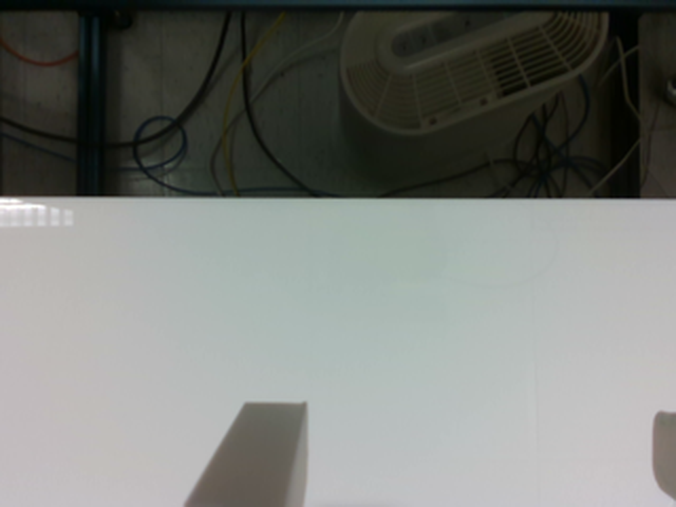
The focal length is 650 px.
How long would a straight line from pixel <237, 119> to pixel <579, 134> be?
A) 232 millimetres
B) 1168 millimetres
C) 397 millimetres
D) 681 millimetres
D) 681 millimetres
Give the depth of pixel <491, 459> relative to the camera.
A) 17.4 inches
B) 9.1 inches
A) 17.4 inches
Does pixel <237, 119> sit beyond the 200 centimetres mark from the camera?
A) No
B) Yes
A) No
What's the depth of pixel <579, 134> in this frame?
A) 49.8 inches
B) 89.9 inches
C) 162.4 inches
A) 49.8 inches
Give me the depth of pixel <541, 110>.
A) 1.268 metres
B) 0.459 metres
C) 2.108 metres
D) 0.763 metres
A) 1.268 metres
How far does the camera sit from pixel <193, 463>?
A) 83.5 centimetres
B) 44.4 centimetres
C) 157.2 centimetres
B) 44.4 centimetres
